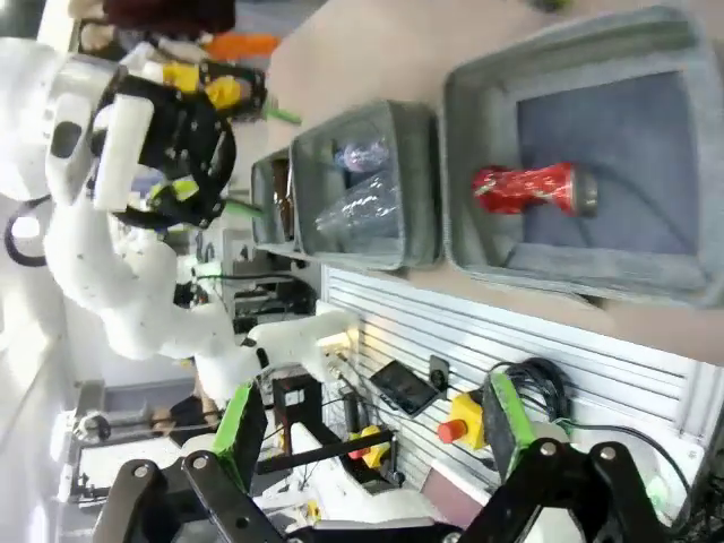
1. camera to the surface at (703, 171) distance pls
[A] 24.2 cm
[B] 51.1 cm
[A]
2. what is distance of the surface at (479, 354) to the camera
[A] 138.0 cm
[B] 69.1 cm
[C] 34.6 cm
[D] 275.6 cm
[B]
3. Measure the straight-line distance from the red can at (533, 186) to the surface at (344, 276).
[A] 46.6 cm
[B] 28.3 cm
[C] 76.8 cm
[C]
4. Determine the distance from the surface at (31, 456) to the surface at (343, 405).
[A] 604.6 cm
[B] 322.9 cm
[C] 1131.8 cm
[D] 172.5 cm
[B]
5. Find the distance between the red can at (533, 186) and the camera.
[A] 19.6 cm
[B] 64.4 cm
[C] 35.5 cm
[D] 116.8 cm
[C]
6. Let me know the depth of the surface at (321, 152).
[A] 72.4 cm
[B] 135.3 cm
[A]
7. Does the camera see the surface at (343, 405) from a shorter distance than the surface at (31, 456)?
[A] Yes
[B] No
[A]
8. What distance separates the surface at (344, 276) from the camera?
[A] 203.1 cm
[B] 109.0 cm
[B]
